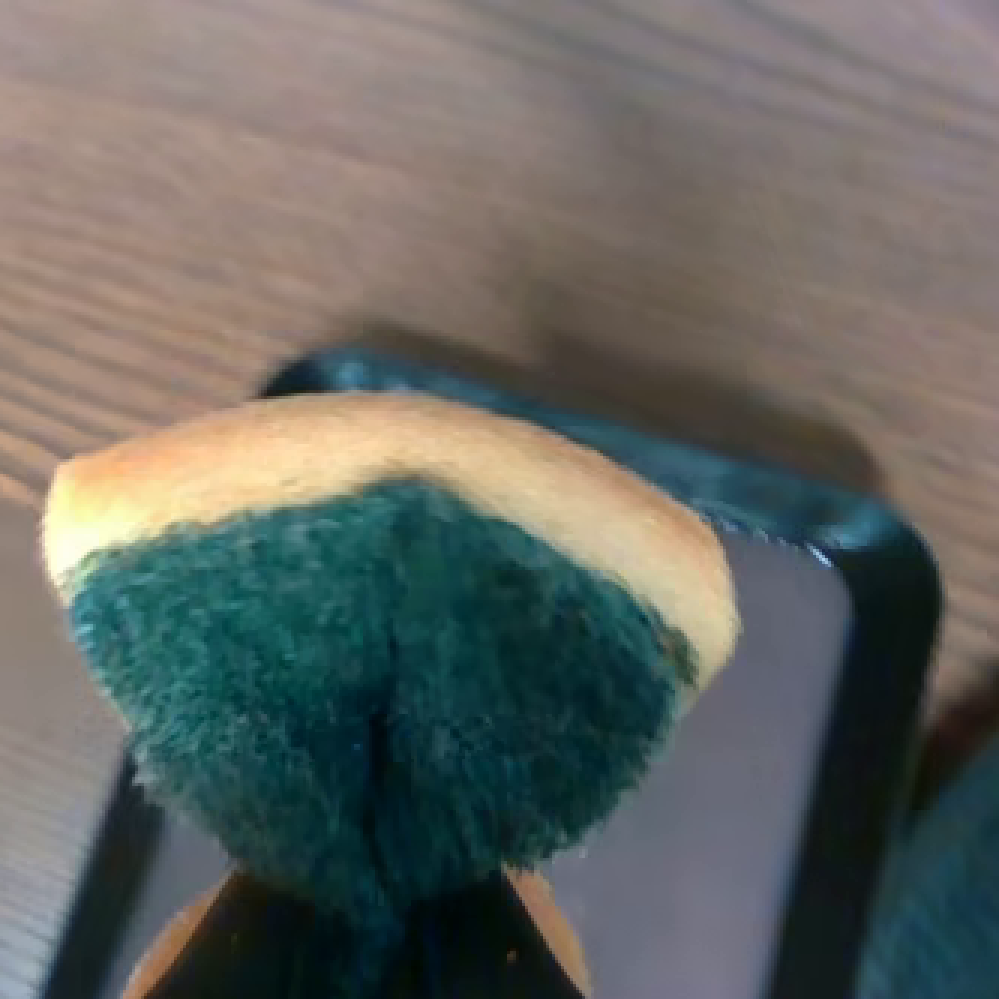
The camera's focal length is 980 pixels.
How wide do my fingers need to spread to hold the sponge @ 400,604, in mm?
Maybe 44 millimeters.
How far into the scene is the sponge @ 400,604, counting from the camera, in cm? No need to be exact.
It's 7 centimeters away.
